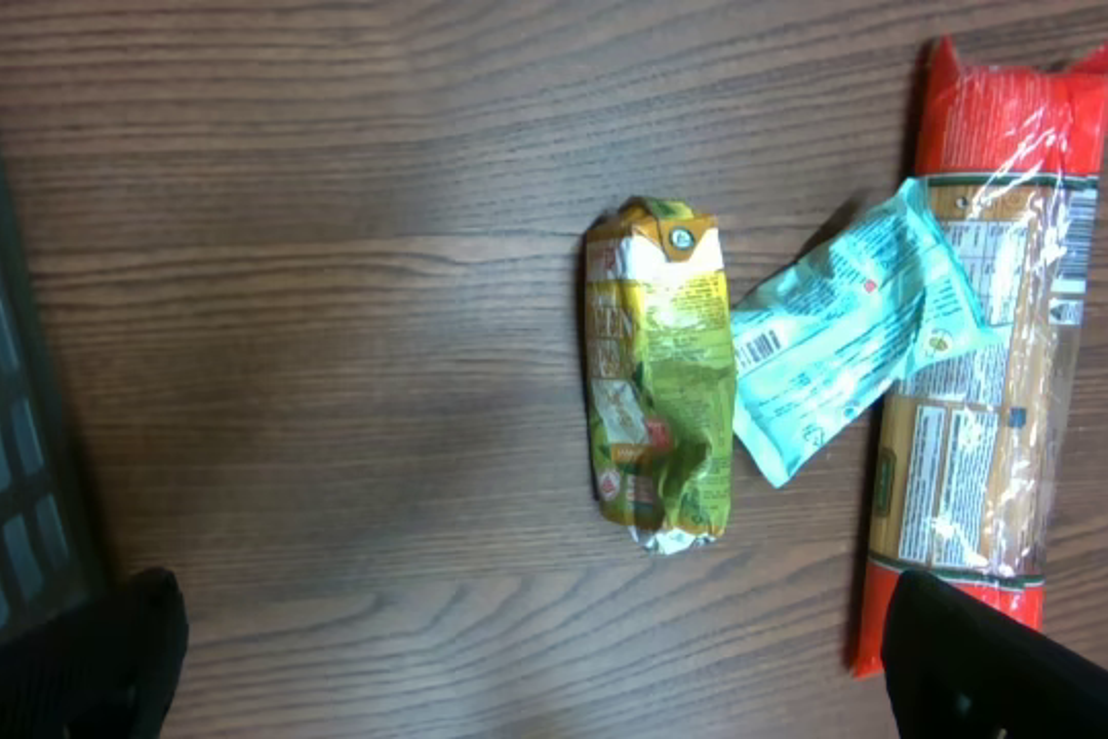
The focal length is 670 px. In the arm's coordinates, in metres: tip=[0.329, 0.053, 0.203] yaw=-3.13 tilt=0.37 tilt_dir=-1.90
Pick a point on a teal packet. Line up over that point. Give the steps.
Teal packet: pixel (864, 310)
Spot straight below the gripper: (463, 394)
Gap right in the image ≈ 0.176 m
Gap up in the image ≈ 0.040 m
Image right, in the arm's axes = (cos(yaw), sin(yaw)) = (cos(-3.13), sin(-3.13)) = (-1.000, -0.012)
Image up, in the arm's axes = (-sin(yaw), cos(yaw)) = (0.012, -1.000)
Move = gap right · image right + gap up · image up = 0.176 · (-1.000, -0.012) + 0.040 · (0.012, -1.000) = (-0.176, -0.042) m
Target = tip + move = (0.329, 0.053) + (-0.176, -0.042) = (0.153, 0.011) m
Length of the move = √((-0.176)² + (-0.042)²) = 0.181 m
Lined up before the move (within 0.02 m)? 0.181 ≥ 0.02, so no
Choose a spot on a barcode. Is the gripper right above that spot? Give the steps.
Barcode: pixel (1070, 284)
Spot straight below the gripper: (463, 394)
Gap right in the image ≈ 0.262 m
Gap up in the image ≈ 0.053 m
Image right, in the arm's axes = (cos(yaw), sin(yaw)) = (cos(-3.13), sin(-3.13)) = (-1.000, -0.012)
Image up, in the arm's axes = (-sin(yaw), cos(yaw)) = (0.012, -1.000)
Move = gap right · image right + gap up · image up = 0.262 · (-1.000, -0.012) + 0.053 · (0.012, -1.000) = (-0.261, -0.056) m
Target = tip + move = (0.329, 0.053) + (-0.261, -0.056) = (0.068, -0.003) m
Length of the move = √((-0.261)² + (-0.056)²) = 0.267 m
Lined up (within 0.02 m)? 0.267 ≥ 0.02, so no
